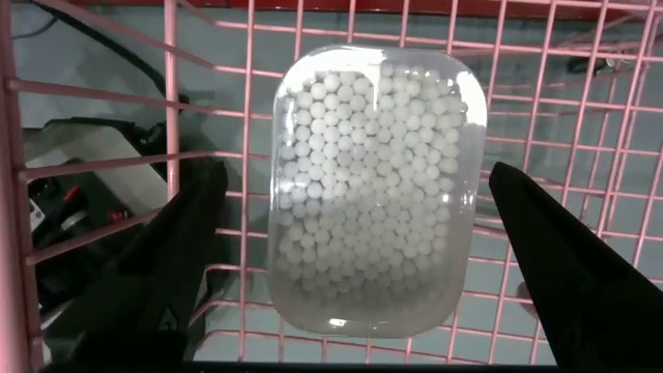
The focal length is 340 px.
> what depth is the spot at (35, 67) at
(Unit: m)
0.84
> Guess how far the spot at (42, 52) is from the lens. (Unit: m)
0.83
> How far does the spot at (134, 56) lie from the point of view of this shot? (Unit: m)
0.79
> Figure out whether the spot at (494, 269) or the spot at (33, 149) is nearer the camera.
spot at (33, 149)
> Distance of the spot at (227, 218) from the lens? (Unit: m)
0.85
